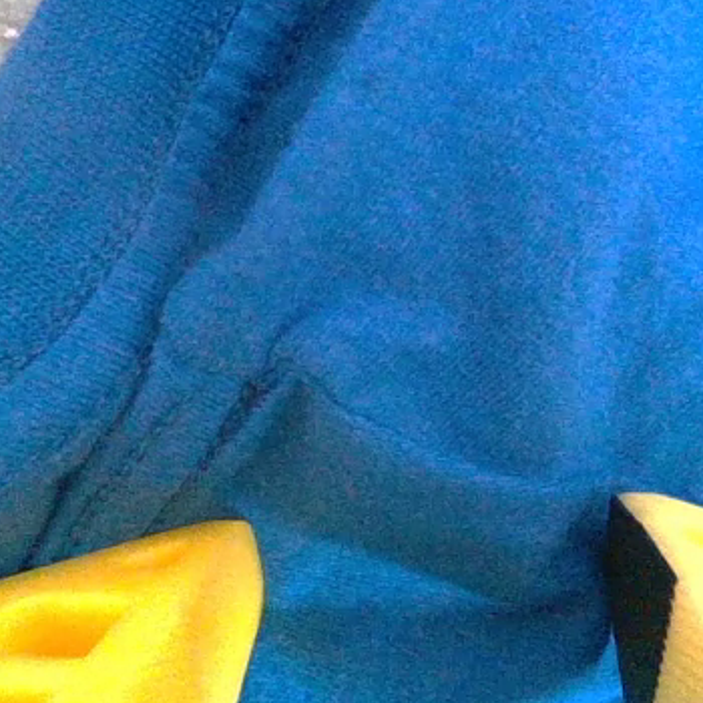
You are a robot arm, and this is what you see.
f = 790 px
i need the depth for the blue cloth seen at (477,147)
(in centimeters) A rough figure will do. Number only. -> 9
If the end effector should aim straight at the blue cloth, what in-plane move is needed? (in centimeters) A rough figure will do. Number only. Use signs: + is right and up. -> (+1, +4)
